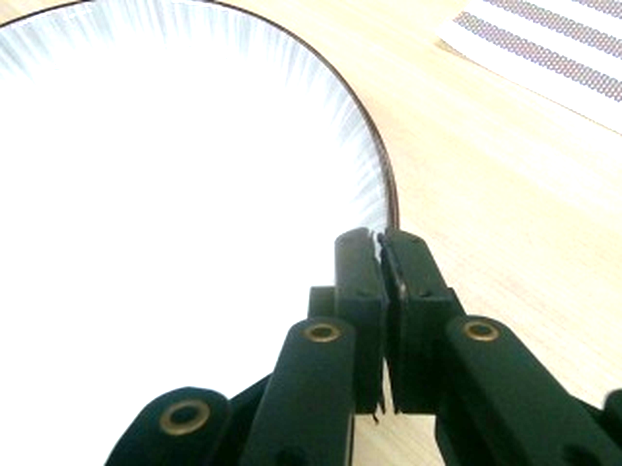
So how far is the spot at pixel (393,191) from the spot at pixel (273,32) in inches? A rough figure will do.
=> Best guess: 4 inches.
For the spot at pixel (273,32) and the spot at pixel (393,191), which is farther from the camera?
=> I'd go with the spot at pixel (273,32).
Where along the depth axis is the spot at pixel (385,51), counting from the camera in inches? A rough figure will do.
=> Somewhere near 8 inches.
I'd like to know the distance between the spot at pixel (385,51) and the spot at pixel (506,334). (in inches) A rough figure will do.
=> It comes to 7 inches.
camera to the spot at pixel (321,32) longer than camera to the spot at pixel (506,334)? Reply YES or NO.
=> YES
